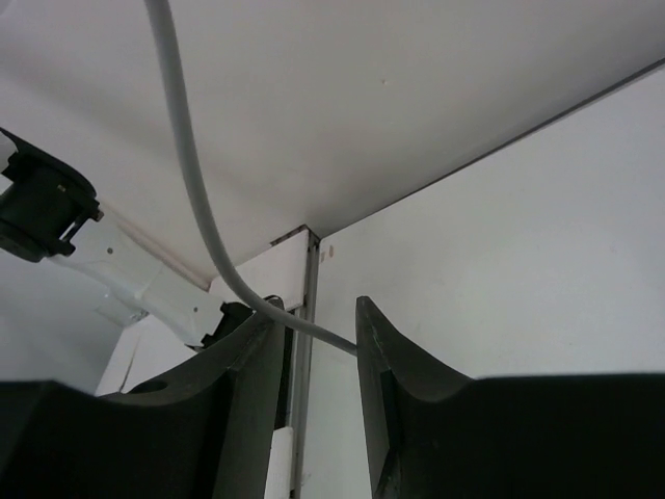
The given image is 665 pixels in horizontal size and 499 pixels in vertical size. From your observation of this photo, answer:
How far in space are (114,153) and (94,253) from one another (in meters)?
0.33

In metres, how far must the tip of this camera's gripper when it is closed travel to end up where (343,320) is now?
0.46

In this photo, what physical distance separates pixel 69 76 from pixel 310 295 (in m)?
0.49

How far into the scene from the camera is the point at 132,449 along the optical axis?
0.04 m

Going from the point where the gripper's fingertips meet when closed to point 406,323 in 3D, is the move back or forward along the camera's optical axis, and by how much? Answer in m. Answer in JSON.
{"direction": "forward", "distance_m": 0.379}

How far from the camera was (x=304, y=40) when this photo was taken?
58.6 cm

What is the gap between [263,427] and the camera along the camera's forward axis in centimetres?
10.3

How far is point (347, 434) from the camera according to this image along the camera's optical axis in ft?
1.58

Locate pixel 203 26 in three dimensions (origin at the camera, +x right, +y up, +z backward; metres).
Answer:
(-0.183, 0.314, -0.566)

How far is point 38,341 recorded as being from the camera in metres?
1.07

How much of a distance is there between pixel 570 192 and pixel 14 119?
825 millimetres

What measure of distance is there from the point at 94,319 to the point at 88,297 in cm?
8.7

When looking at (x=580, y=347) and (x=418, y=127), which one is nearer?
(x=580, y=347)

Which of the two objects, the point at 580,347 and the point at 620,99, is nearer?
the point at 580,347

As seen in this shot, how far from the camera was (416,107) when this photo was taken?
2.180ft

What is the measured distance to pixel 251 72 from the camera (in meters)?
0.62

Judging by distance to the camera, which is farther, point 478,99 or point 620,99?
point 478,99

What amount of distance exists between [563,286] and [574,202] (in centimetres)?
12.0

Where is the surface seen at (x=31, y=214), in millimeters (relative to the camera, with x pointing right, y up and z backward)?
(-292, 36, -392)

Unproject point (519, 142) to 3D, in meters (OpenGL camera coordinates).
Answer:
(0.277, 0.164, -0.612)

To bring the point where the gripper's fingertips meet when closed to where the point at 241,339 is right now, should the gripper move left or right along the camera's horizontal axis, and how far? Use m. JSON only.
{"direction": "left", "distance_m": 0.018}

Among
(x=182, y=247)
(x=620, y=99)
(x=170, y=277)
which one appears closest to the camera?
(x=170, y=277)

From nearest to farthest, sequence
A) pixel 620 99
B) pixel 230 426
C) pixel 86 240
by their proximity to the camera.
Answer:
pixel 230 426, pixel 86 240, pixel 620 99

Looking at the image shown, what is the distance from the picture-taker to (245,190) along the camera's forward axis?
2.524ft

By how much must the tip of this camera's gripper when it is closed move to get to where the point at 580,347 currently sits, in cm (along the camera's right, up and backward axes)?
(23.9, -7.1, -23.8)

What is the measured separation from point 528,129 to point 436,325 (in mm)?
415

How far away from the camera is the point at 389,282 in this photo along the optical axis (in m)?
0.59
